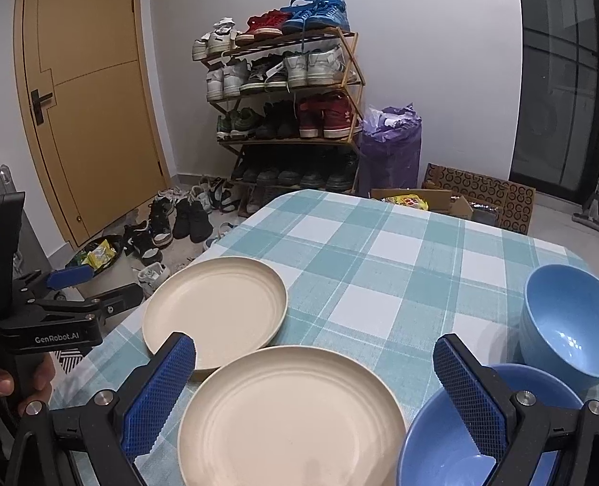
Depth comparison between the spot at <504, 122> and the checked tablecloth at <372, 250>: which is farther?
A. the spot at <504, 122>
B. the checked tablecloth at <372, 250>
A

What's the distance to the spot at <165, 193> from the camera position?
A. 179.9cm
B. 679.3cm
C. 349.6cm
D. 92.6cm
A

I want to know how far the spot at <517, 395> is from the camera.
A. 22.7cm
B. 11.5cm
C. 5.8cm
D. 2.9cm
C

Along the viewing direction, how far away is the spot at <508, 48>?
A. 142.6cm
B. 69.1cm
B

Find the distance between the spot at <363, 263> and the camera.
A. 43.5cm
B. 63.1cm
A

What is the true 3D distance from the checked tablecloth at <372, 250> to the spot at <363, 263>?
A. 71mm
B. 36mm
B

